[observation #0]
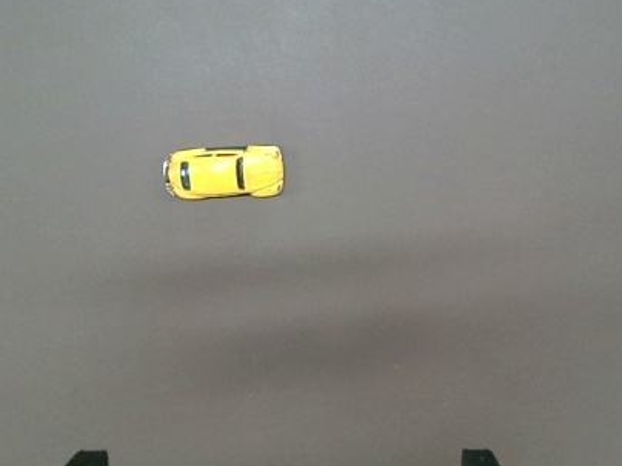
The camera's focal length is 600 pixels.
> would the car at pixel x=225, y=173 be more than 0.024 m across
Yes.
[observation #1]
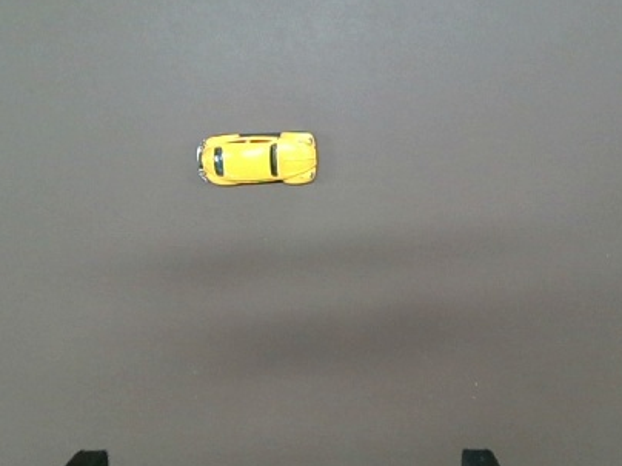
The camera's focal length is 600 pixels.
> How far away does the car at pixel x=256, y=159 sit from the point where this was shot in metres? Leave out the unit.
0.536
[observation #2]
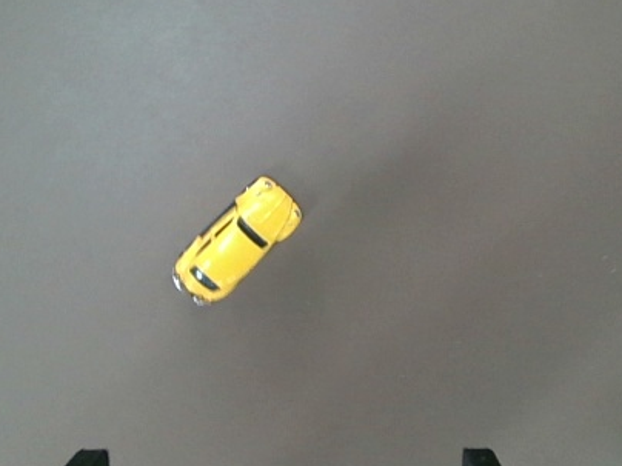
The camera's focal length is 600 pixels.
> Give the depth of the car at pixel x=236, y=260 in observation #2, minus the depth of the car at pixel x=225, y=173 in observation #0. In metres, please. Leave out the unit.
-0.095
